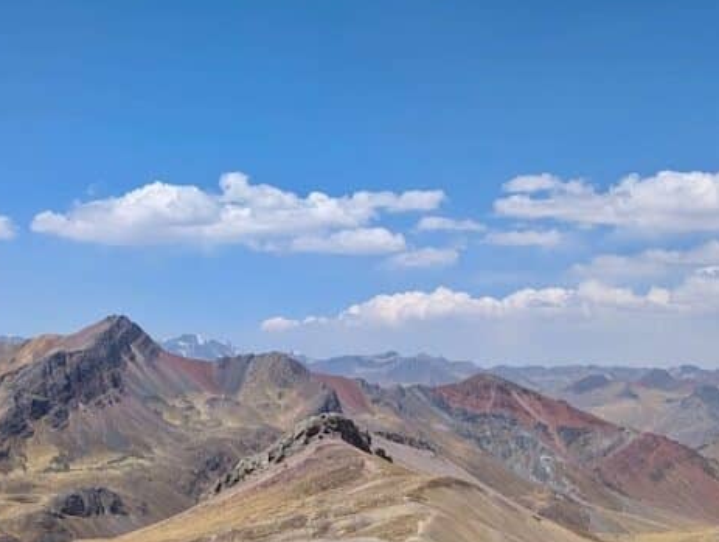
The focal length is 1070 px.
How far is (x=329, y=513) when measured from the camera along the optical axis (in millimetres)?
77076

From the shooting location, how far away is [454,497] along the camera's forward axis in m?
77.6

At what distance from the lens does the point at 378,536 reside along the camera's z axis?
66.4 m

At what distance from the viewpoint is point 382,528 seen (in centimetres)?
6820

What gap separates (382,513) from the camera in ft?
239

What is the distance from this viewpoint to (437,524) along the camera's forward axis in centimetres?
6759
